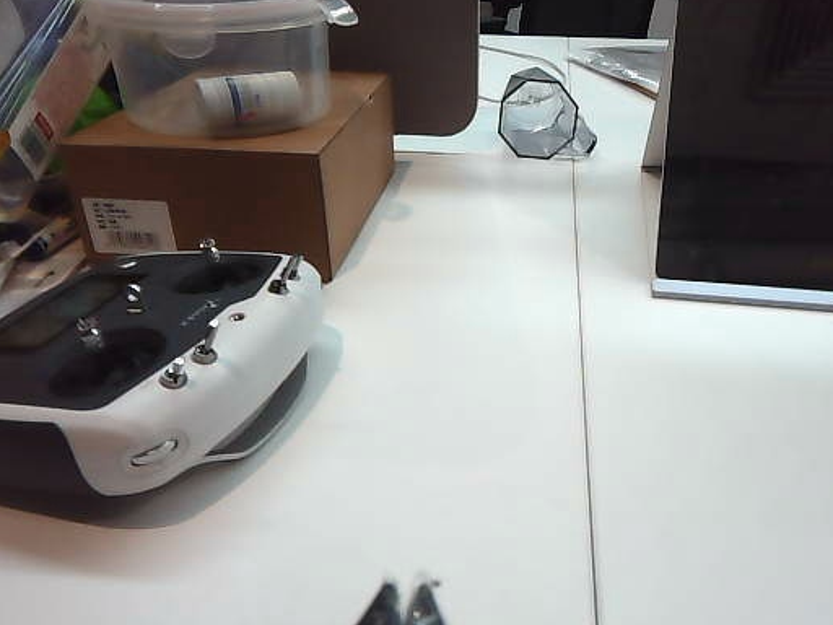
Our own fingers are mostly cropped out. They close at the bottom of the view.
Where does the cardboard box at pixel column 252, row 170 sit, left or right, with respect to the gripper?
From the hand's current position, the cardboard box at pixel column 252, row 170 is to the left.
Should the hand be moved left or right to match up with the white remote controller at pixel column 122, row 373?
To reach the white remote controller at pixel column 122, row 373, the hand has to go left.
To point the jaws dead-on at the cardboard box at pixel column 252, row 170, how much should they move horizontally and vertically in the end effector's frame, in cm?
The alignment correction needed for the cardboard box at pixel column 252, row 170 in gripper coordinates is 14 cm to the left and 3 cm down.
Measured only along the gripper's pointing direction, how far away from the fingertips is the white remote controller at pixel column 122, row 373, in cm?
Looking down the gripper's axis, the fingertips are behind the white remote controller at pixel column 122, row 373 by 18 cm.
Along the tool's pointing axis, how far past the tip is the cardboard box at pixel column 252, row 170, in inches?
The cardboard box at pixel column 252, row 170 lies ahead of the gripper tips, along the gripper axis, by 14 in.
